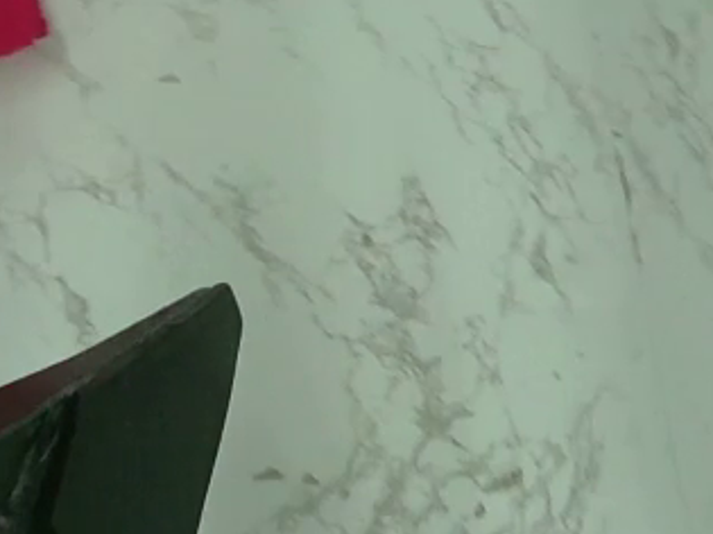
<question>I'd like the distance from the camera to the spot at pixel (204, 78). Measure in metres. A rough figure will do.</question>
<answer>Roughly 0.53 m from the viewpoint.</answer>
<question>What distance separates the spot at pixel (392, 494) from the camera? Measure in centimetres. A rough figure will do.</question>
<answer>Looks like 47 cm.</answer>
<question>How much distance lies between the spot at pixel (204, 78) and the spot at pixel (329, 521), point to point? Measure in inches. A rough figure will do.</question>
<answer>I'd say 10 in.</answer>
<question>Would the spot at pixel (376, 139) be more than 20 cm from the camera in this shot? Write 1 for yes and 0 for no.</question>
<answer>1</answer>
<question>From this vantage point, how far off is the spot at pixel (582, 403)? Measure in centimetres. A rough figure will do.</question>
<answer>Around 51 cm.</answer>
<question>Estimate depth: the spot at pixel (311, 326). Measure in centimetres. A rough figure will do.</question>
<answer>Roughly 49 cm.</answer>
